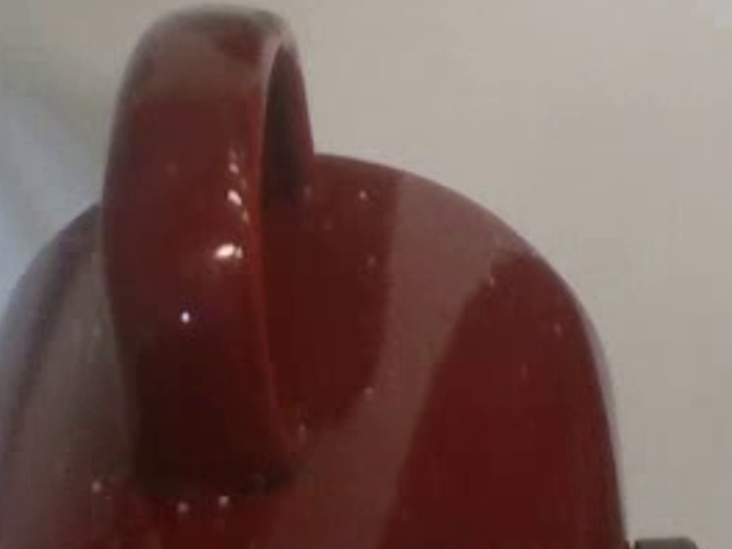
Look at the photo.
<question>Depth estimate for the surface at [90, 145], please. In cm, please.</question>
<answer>36.4</answer>
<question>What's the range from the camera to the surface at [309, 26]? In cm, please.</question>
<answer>35.4</answer>
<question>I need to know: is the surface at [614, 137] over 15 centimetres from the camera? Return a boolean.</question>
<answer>True</answer>
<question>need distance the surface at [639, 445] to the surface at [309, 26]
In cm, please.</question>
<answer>11.9</answer>
